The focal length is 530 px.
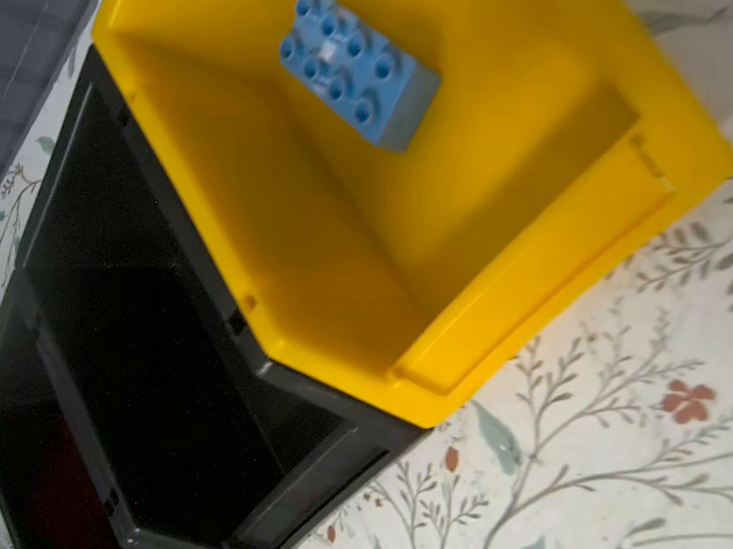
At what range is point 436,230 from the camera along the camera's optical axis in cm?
21.3

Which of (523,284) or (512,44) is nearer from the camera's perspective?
(523,284)

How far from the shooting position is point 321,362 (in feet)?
0.537

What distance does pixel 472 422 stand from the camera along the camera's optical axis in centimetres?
20.8

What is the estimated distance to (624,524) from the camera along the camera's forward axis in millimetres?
170

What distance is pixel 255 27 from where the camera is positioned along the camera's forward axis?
23.9 cm

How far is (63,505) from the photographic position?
322mm

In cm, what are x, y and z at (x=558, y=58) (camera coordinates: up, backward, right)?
(6.7, -18.2, 6.6)

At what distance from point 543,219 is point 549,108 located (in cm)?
5.8

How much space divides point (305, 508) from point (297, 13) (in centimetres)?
18.7

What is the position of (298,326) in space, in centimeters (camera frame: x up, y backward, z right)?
(-1.5, -16.4, -2.0)

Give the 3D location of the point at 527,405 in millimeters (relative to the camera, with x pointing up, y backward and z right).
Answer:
(-46, -193, 61)

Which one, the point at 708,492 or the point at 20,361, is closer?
the point at 708,492

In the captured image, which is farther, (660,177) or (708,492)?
(708,492)

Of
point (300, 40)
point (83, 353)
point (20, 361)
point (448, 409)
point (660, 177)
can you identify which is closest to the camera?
point (660, 177)

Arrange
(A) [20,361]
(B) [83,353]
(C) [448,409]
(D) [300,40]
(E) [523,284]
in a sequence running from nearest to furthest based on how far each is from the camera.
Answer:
(E) [523,284]
(C) [448,409]
(D) [300,40]
(B) [83,353]
(A) [20,361]

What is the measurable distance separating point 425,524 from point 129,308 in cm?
18.2

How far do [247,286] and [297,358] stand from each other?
26 millimetres

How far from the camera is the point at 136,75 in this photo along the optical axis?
20.3 centimetres

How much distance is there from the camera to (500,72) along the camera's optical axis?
0.196 metres

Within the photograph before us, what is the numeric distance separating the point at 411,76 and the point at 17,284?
0.212m

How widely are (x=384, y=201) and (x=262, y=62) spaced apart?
8.3cm

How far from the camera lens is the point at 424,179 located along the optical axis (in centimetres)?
21.6
